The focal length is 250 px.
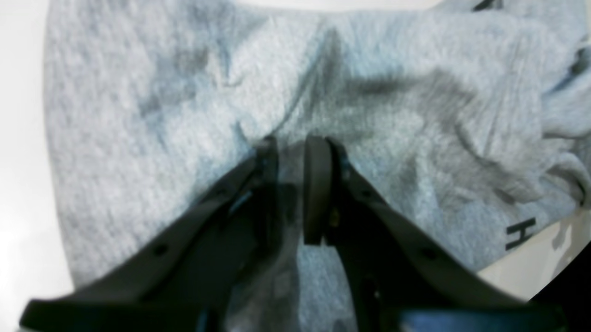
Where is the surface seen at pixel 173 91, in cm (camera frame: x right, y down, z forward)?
(-5.6, -3.4, 11.0)

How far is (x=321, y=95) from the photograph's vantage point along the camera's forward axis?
5.09 inches

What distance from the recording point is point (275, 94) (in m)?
0.119

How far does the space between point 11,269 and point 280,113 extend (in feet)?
0.413

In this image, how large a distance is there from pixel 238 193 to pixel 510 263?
252mm

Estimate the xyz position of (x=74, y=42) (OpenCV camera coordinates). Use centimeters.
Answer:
(-9.1, -5.1, 9.9)

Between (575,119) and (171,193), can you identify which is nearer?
(171,193)

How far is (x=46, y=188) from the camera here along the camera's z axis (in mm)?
100

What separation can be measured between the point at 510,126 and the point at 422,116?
6.5 centimetres

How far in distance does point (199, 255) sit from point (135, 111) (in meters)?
0.074

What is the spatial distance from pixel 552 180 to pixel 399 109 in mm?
167

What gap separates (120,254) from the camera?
0.331 feet

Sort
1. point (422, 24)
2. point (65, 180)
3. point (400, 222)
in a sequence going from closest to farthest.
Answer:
point (400, 222)
point (65, 180)
point (422, 24)

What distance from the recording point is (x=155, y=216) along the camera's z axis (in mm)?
104

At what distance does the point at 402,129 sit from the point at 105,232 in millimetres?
153

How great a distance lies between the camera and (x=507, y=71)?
0.531 ft

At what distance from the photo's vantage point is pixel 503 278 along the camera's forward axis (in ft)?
0.694

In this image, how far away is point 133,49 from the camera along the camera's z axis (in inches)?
4.14

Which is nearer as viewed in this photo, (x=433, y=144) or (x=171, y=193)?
(x=171, y=193)

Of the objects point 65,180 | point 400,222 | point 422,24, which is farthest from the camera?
point 422,24

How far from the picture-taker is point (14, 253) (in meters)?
0.096

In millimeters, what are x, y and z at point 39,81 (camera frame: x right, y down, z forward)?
(-104, -35, 98)
